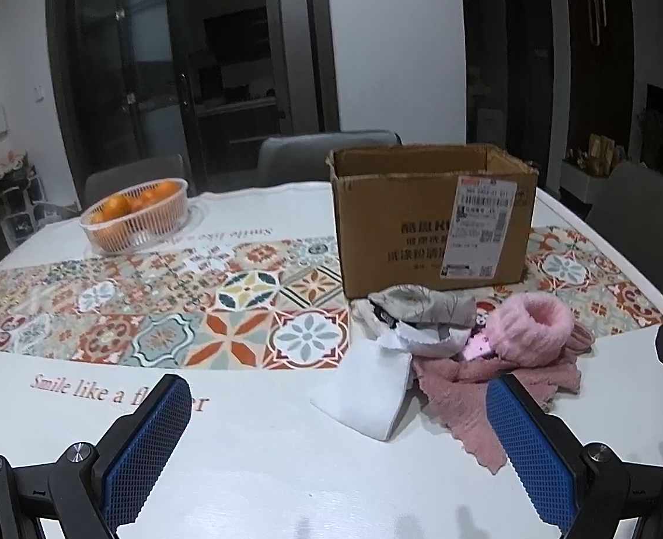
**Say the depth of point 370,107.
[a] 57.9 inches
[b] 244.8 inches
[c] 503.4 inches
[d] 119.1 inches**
[a] 57.9 inches

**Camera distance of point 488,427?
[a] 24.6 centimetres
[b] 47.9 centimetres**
[a] 24.6 centimetres

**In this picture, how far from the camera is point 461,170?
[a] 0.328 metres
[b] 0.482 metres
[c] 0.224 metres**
[b] 0.482 metres

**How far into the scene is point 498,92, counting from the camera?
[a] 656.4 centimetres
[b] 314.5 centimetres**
[b] 314.5 centimetres

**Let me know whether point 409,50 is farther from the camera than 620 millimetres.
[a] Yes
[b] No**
[a] Yes

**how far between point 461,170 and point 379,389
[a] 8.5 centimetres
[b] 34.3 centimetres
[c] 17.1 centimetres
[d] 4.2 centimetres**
[b] 34.3 centimetres

